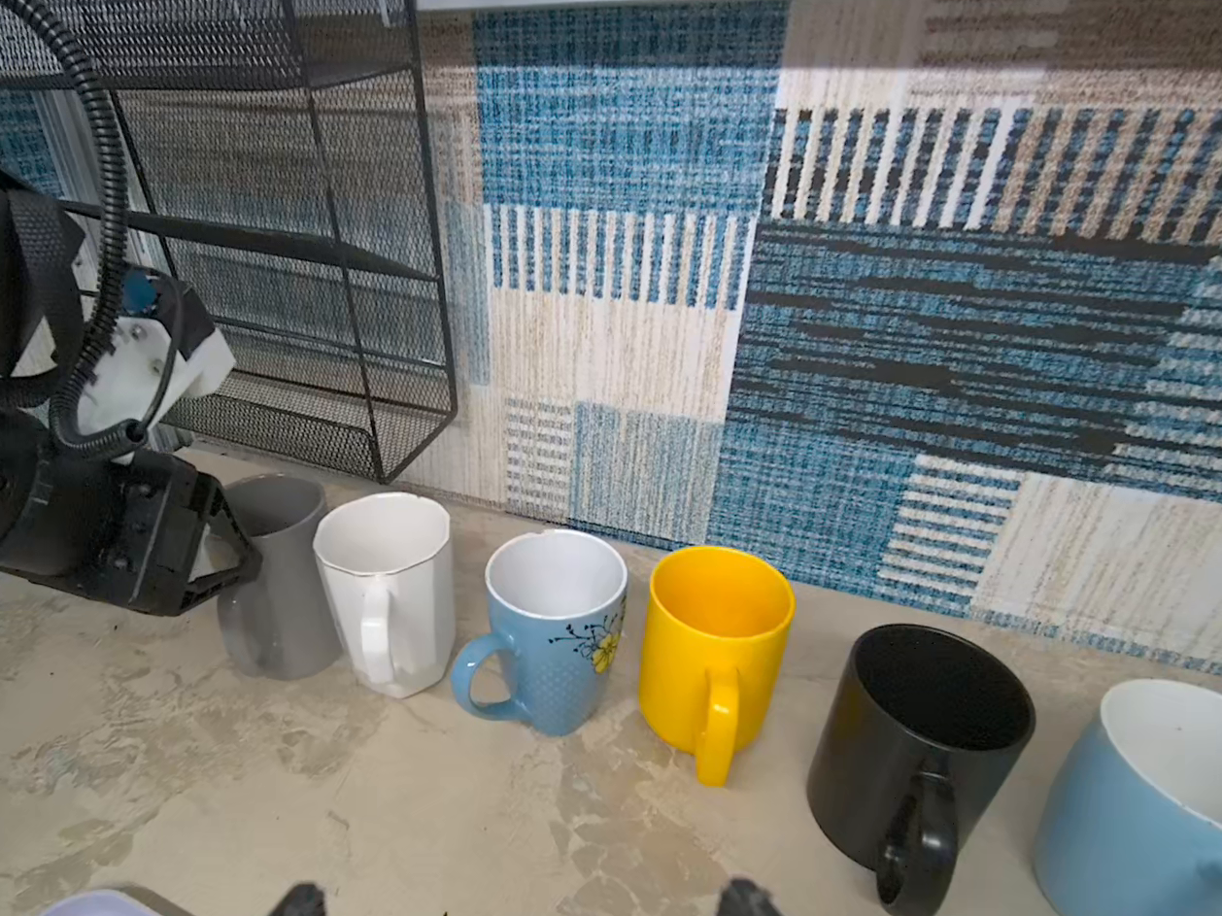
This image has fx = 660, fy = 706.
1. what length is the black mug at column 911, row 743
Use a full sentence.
I'd put the black mug at column 911, row 743 at 124 millimetres.
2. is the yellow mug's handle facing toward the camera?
yes, it faces the camera
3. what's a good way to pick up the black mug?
grip it gently by the handle and keep it upright
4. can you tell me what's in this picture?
a row of six mugs in different colours stands on a beige stone-look surface, with a black mesh rack, part of a robot arm and a blue and beige patterned backdrop behind them.
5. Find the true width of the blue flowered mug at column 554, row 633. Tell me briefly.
My estimate is 77 millimetres.
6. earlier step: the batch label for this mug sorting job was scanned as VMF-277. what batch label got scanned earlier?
the batch label scanned earlier was VMF-277.
